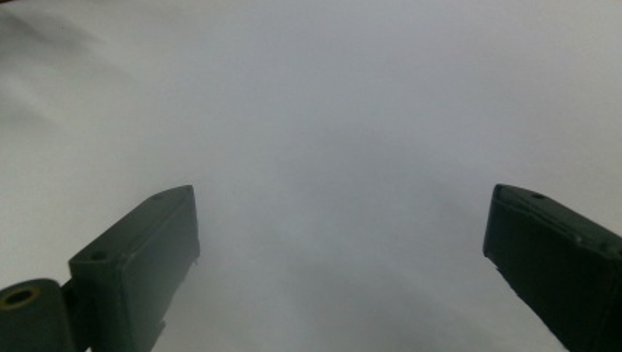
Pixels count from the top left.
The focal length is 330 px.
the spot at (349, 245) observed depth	138 mm
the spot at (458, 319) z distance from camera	121 mm
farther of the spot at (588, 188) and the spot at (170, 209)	the spot at (588, 188)
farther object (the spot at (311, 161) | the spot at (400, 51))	the spot at (400, 51)
